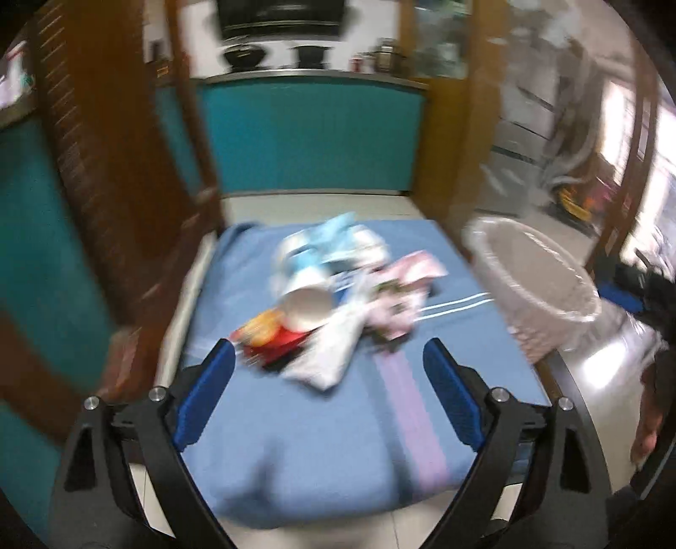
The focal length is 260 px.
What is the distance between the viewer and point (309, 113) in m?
1.270

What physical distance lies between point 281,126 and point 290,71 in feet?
1.118

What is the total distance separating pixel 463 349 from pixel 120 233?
0.350 m

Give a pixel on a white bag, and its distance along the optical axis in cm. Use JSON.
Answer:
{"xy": [330, 359], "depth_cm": 21.9}

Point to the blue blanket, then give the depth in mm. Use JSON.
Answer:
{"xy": [313, 448], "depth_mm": 183}

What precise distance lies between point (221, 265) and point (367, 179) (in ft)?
4.680

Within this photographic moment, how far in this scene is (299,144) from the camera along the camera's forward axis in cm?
138.2

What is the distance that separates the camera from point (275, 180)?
4.958 feet

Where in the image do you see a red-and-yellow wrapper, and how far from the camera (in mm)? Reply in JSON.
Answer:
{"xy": [271, 338], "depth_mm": 235}

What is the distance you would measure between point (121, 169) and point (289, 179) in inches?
57.61

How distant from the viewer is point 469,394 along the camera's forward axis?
0.228 feet

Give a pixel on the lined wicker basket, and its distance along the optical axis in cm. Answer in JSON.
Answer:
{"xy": [545, 292], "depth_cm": 40.3}

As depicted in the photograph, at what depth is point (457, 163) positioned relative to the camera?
1103 millimetres

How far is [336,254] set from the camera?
11.89 inches

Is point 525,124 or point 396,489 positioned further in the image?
point 525,124

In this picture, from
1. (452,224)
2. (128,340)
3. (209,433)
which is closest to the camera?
(128,340)

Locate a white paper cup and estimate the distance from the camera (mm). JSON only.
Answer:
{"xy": [306, 306], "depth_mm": 236}

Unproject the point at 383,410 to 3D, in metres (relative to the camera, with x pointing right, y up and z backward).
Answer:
(0.051, -0.127, -0.211)

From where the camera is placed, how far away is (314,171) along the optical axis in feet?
4.944

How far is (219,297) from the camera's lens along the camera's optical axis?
0.309 meters

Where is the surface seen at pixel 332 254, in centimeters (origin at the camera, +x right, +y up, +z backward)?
(0.5, 2.1, -30.2)

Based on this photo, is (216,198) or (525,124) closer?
(216,198)
